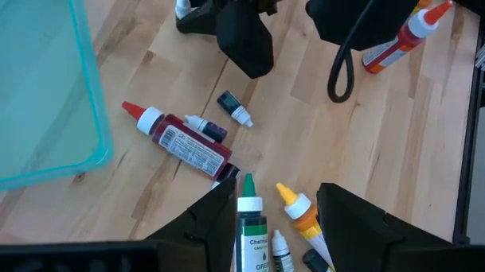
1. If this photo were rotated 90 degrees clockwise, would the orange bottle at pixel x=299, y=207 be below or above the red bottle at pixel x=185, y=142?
Below.
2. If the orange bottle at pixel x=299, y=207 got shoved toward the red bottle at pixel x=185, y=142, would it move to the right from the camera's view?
No.
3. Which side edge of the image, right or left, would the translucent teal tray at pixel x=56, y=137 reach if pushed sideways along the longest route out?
Right.
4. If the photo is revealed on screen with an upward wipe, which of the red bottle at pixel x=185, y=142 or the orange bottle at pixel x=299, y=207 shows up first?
The orange bottle.
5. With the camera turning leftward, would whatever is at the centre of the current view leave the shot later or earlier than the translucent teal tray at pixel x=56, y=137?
Earlier.
